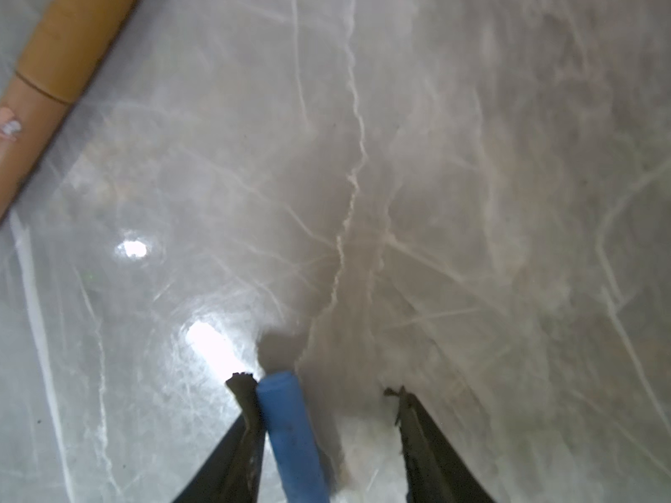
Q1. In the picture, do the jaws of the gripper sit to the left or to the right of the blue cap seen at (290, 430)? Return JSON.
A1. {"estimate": "right"}

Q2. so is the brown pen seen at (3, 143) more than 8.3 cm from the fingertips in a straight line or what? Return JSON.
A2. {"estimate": true}

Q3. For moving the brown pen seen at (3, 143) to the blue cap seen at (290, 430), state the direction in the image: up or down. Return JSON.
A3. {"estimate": "down"}

